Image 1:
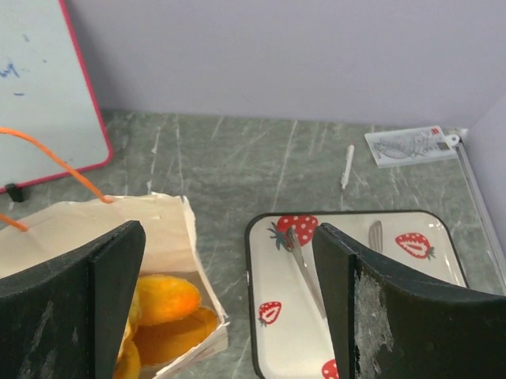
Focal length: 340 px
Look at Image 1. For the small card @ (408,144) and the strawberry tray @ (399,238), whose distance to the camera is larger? The small card.
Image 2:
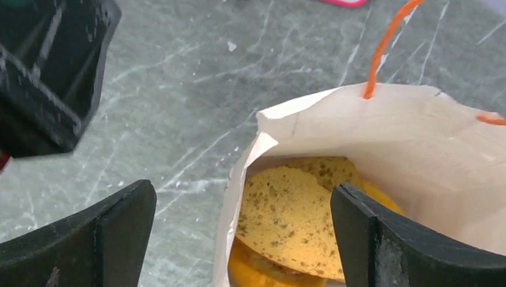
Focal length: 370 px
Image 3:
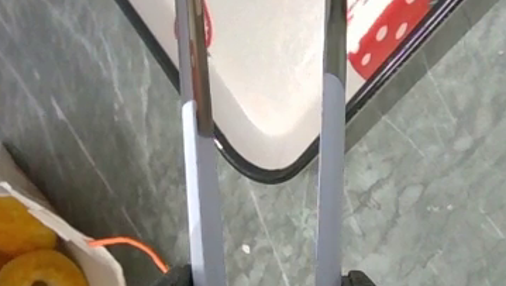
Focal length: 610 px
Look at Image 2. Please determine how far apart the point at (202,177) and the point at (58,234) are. 0.362 meters.
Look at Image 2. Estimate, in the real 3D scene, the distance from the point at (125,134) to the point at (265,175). 0.220 meters.
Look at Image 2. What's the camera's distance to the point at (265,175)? 0.314 meters.
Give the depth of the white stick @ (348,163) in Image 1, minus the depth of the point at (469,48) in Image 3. 0.421 meters.
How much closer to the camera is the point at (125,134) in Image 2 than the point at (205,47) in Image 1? 0.104 meters.
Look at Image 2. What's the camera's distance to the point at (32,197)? 0.430 meters.
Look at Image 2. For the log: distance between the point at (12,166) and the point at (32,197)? 0.044 meters.
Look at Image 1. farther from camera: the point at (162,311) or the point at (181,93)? The point at (181,93).
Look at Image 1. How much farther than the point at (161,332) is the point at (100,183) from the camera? 0.159 meters.
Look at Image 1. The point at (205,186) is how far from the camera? 0.612 meters.
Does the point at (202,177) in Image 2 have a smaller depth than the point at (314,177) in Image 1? Yes.
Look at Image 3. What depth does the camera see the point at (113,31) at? 0.424 meters.
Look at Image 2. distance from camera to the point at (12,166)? 0.434 meters.
